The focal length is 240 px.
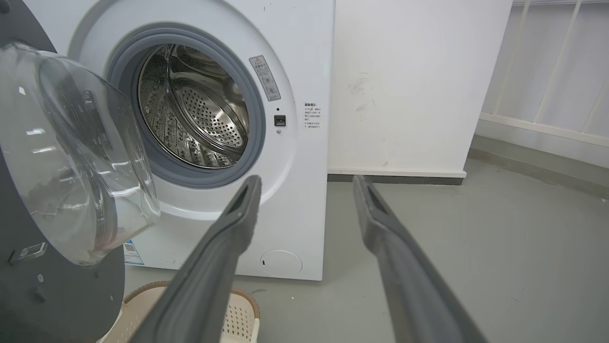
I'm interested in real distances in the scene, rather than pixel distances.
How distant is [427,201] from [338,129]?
0.502 meters

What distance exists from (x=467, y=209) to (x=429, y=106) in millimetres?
461

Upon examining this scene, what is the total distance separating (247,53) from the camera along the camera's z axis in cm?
41.6

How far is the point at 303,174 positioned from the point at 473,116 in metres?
0.905

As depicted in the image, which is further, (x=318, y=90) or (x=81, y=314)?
(x=318, y=90)

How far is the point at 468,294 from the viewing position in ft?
2.095

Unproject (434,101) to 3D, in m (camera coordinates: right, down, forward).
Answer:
(0.551, -0.279, 0.972)

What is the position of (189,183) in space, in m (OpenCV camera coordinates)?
(-0.269, 0.034, 0.558)

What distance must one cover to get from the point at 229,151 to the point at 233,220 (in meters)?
0.852

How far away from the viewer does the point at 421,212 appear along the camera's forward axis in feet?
3.160

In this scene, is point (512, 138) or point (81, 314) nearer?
point (81, 314)

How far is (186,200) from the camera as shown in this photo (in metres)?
0.578

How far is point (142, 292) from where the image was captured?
496mm

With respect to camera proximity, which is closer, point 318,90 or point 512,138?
point 318,90

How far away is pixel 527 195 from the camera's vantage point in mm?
1046

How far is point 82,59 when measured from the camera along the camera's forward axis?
0.447 meters

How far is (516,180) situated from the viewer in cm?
116.0

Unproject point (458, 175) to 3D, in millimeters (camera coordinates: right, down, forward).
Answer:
(743, 30, 1107)

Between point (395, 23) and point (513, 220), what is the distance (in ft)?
2.915

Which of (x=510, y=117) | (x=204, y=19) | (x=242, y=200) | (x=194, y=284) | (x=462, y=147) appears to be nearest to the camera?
(x=194, y=284)

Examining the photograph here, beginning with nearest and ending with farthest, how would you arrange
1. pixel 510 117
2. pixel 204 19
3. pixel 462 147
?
pixel 204 19, pixel 462 147, pixel 510 117

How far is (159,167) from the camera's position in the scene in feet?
1.803

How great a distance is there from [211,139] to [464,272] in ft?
3.141
